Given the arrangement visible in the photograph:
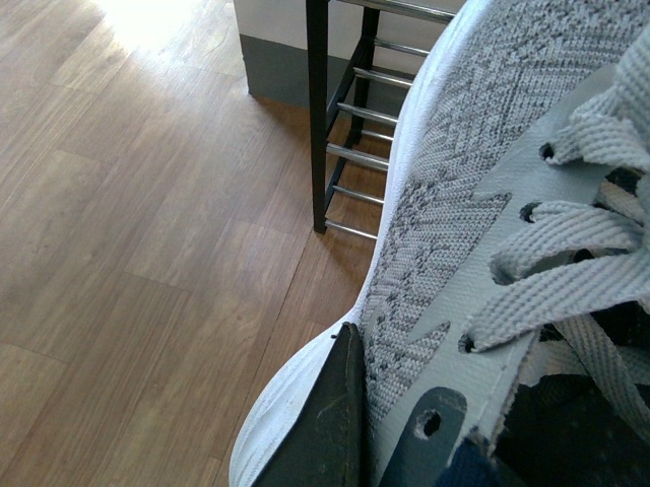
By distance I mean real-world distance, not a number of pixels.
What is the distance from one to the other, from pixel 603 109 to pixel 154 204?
0.777 m

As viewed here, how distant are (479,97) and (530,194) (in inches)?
1.32

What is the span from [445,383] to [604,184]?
4.4 cm

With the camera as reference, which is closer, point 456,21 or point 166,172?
point 456,21

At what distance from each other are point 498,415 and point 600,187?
4.3 centimetres

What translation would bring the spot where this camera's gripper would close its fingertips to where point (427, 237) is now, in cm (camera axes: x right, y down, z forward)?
(1.3, -2.4, -1.5)

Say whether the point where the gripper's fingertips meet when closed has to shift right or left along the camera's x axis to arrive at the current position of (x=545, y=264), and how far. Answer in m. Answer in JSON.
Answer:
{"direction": "right", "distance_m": 0.028}

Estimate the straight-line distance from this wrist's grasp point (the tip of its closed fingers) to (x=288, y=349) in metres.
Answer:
0.556

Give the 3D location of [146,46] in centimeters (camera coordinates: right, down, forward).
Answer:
(-41.7, -47.7, 94.5)

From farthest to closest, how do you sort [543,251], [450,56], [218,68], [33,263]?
[218,68]
[33,263]
[450,56]
[543,251]

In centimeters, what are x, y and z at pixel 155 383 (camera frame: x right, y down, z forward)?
(-25.6, 20.4, 61.3)

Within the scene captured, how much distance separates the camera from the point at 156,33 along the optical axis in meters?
0.963

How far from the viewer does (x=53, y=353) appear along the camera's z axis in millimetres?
630

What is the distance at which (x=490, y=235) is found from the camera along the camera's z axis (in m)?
0.075

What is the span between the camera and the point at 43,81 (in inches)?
35.48

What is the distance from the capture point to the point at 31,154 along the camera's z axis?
0.807 metres

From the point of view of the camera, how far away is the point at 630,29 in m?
0.079

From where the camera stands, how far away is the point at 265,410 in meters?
0.127

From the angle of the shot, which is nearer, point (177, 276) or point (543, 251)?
point (543, 251)

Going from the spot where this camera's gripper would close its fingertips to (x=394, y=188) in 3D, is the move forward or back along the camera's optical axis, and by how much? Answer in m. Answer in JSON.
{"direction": "forward", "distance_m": 0.025}

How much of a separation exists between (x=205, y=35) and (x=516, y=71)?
103.7 centimetres

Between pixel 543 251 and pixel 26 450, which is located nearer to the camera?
pixel 543 251

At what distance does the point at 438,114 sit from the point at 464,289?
0.185 ft

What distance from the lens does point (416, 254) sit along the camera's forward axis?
0.281 feet

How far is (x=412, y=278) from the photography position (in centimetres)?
8.3

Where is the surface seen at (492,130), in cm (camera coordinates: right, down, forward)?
(3.7, -2.6, 8.8)

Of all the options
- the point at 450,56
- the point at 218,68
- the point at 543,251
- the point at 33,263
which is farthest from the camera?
the point at 218,68
